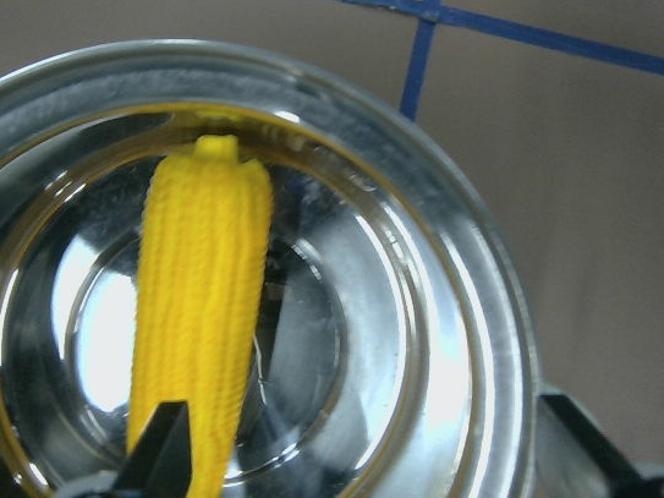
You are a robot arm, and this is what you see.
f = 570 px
Operator: is the corn at pixel (207, 215) more right than the gripper fingers
(a) Yes
(b) No
Robot: b
Operator: Looking down the gripper's axis, how far ahead of the tips is the corn at pixel (207, 215)?
(a) 0.068m
(b) 0.044m
(c) 0.104m
(d) 0.029m
Robot: a
Operator: wrist view, how much up or down to line the jaws with the corn at pixel (207, 215)?
(a) 0.047m down
(b) 0.047m up
Robot: b
